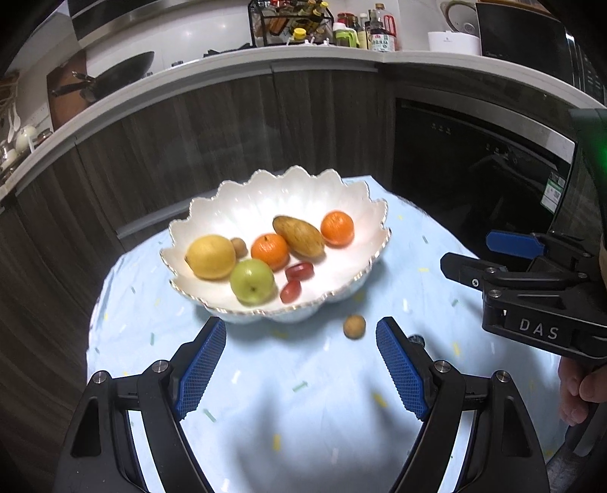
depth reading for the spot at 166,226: 24.6 inches.
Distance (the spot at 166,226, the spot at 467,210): 35.2 inches.
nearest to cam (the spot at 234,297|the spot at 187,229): The spot at 234,297.
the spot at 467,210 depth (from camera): 20.9 inches.
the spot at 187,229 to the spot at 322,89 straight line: 21.9 inches.
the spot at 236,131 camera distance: 21.5 inches.
